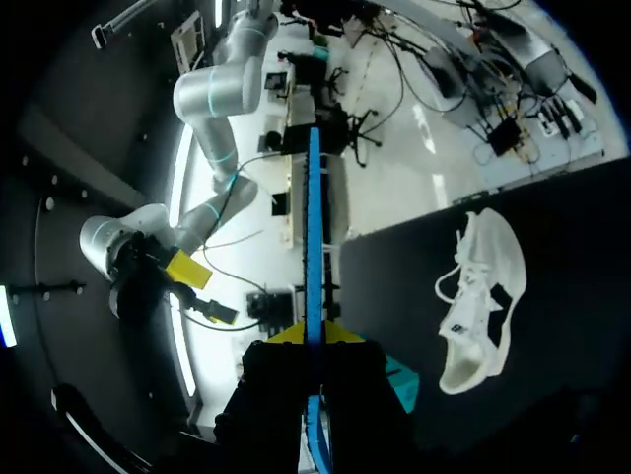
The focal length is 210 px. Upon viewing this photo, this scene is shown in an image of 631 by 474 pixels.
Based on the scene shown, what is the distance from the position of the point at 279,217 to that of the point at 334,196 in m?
0.907

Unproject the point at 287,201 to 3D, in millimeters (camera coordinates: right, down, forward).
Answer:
(-398, -560, 2837)

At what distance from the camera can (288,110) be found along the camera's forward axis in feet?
9.363

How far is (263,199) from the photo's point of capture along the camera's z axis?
305.9 centimetres

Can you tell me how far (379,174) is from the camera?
1921 millimetres

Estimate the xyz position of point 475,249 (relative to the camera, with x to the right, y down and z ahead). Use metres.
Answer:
(0.235, 0.010, 0.241)

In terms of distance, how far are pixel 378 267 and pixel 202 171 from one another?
331.2 centimetres

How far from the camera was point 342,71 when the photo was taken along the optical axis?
95.40 inches

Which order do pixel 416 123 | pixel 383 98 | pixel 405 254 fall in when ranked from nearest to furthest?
pixel 405 254, pixel 416 123, pixel 383 98

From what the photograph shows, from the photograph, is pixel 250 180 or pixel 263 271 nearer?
pixel 250 180

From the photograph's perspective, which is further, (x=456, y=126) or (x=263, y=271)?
(x=263, y=271)

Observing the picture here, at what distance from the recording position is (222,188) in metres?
0.596

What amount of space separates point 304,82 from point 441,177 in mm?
3106

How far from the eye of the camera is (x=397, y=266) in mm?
546

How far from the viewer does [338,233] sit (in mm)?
3037

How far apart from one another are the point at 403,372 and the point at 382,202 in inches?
66.98

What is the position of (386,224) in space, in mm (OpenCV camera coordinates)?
(654, -163, 1845)

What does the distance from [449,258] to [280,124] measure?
3.721m

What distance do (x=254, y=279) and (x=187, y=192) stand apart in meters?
1.801

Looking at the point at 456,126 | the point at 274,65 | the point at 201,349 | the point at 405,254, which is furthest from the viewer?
the point at 274,65

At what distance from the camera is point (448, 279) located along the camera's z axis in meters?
0.364

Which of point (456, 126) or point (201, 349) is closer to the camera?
point (456, 126)

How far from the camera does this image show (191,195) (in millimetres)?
2856
